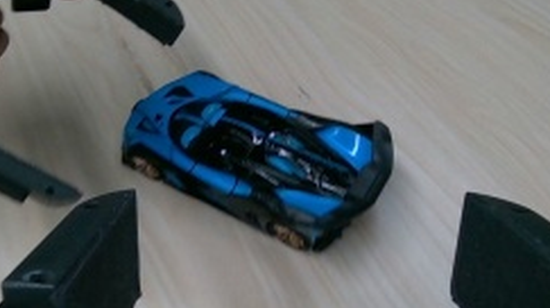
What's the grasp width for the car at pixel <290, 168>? around 2.6 inches
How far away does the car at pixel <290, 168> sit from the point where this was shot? around 9.4 inches
